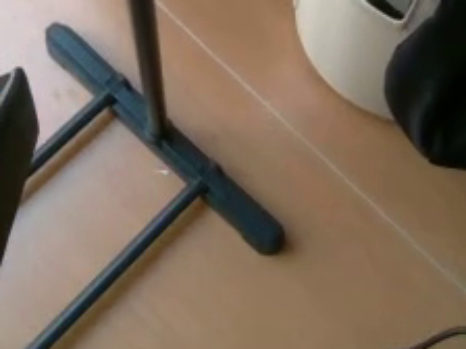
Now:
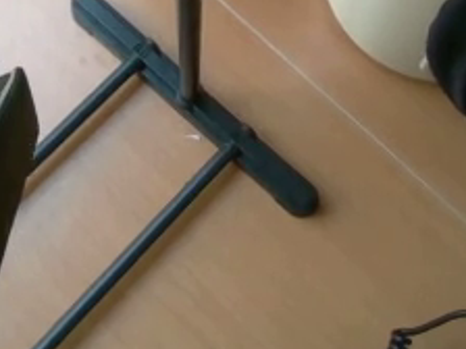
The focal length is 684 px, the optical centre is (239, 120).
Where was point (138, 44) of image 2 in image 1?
[109, 79]
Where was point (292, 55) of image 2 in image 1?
[263, 92]
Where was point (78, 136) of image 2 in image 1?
[47, 169]
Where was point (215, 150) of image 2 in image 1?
[182, 186]
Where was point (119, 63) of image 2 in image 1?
[91, 98]
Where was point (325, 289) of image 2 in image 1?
[289, 328]
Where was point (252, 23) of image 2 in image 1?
[225, 60]
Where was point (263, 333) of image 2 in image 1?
out of view
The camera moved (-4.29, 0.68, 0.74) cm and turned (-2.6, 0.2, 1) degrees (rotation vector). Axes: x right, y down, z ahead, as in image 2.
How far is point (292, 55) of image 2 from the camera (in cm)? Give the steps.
Match in image 1: (263, 92)
Lens distortion: small
With the camera's turn undone = (263, 92) rotated by (2.6, -0.2, -1) degrees = (260, 60)
Disparity in x = 260 − 292 = -32 px
Pixels from centre = 260 − 239 = 21 px
Depth = (focal length × move right − pixels from centre × move ahead) ÷ disparity = (684 × (-4.29) − 21 × 0.74) ÷ (-32) = (-2934.36 − 15.54) ÷ (-32) = -2949.9 ÷ (-32) = 92.2 cm
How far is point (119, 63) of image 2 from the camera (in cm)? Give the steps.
Match in image 1: (91, 98)
Lens distortion: small
With the camera's turn undone = (91, 98) rotated by (2.6, -0.2, -1) degrees = (88, 69)
Disparity in x = 88 − 119 = -31 px
Pixels from centre = 88 − 239 = -151 px
Depth = (focal length × move right − pixels from centre × move ahead) ÷ disparity = (684 × (-4.29) − (-151) × 0.74) ÷ (-31) = (-2934.36 − (-111.74)) ÷ (-31) = -2822.62 ÷ (-31) = 91.1 cm
